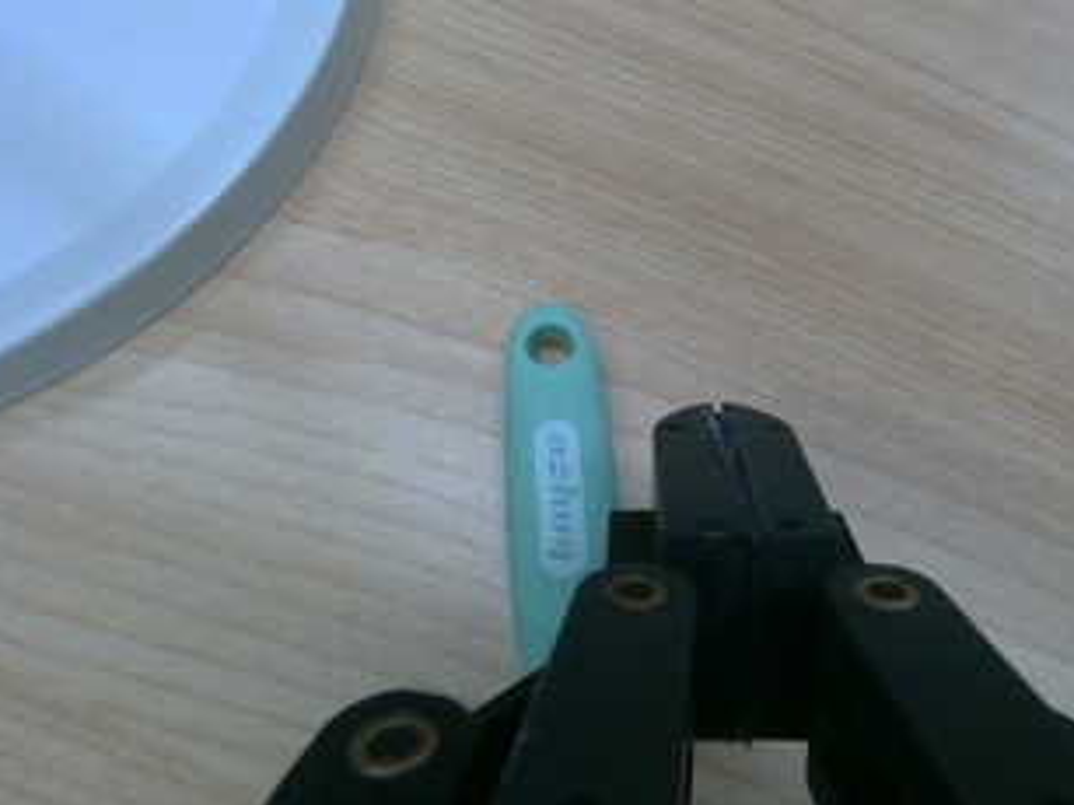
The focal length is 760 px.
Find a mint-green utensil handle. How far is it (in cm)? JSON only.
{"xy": [557, 474], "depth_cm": 11.9}
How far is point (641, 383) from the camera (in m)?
0.14
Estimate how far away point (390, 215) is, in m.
0.14
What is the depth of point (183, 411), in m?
0.13
